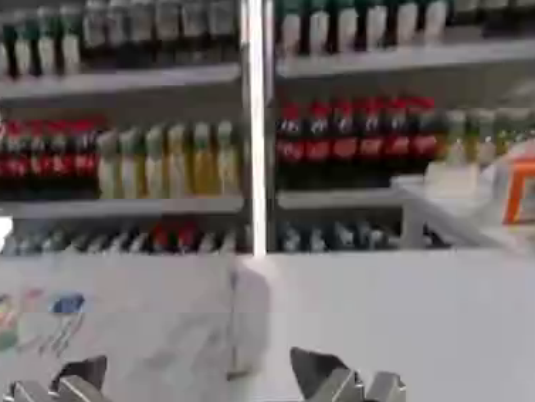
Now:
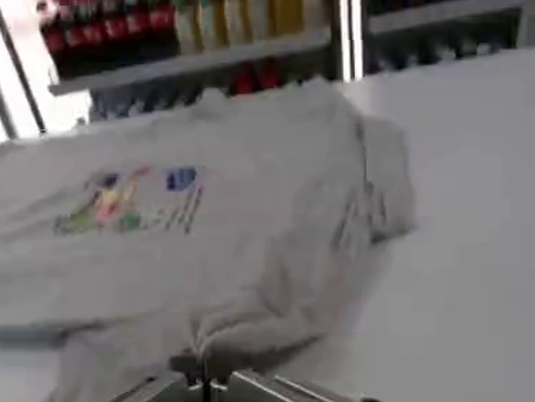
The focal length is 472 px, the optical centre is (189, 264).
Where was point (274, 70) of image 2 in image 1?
[189, 226]
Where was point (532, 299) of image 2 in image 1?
out of view
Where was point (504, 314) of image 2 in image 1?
out of view
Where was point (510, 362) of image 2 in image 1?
out of view
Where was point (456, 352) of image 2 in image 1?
out of view
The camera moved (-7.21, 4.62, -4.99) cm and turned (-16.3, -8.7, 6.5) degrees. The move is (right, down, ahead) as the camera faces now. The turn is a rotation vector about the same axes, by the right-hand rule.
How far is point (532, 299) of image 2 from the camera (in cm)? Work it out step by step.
Same point in image 1: out of view, so can't triangulate
Estimated depth: about 28.4 cm
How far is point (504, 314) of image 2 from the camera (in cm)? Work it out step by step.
Same point in image 1: out of view, so can't triangulate
Estimated depth: about 27.9 cm
